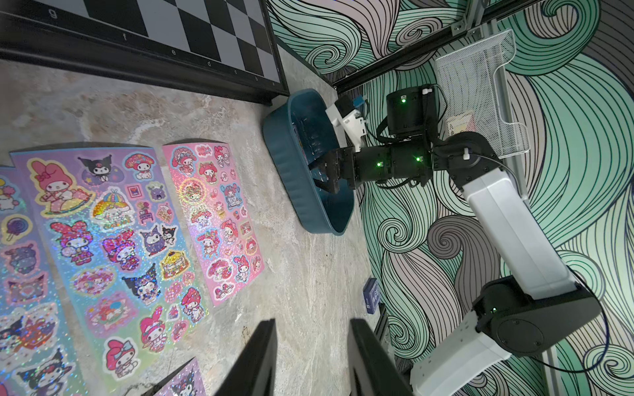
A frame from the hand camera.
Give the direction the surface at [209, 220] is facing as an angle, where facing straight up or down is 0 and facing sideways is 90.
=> 8°
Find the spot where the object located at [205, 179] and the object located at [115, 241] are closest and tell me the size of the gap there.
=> 0.5 inches
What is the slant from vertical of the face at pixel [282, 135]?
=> 6°
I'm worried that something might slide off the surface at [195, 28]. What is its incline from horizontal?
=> 3°
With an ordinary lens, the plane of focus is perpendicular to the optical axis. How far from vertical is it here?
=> 28°
